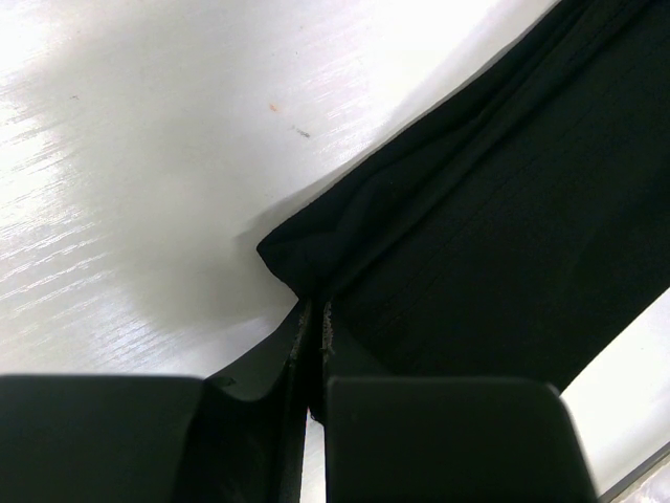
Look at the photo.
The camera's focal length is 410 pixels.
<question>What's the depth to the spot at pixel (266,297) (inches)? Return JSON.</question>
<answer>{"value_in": 5.8}</answer>
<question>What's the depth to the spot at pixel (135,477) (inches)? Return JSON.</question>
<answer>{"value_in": 1.2}</answer>
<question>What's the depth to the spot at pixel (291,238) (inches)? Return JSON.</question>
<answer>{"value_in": 5.6}</answer>
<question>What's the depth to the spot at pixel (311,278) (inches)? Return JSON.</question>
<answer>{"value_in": 5.9}</answer>
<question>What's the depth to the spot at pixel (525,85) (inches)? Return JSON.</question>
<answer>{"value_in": 6.0}</answer>
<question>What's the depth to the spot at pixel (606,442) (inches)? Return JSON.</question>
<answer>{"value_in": 12.8}</answer>
